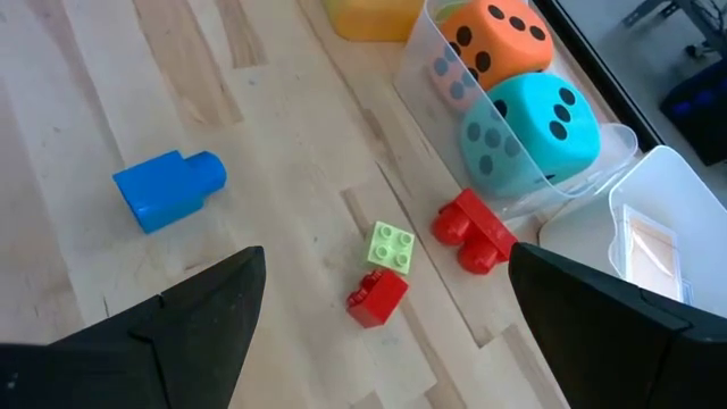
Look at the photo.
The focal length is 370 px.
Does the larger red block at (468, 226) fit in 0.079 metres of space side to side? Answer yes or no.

Yes

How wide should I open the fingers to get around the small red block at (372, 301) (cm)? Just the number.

2.8

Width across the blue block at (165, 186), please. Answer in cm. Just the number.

4.0

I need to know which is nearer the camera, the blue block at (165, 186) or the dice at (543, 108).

blue block

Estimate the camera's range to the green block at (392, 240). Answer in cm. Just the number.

26.8

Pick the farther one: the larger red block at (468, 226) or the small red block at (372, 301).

larger red block

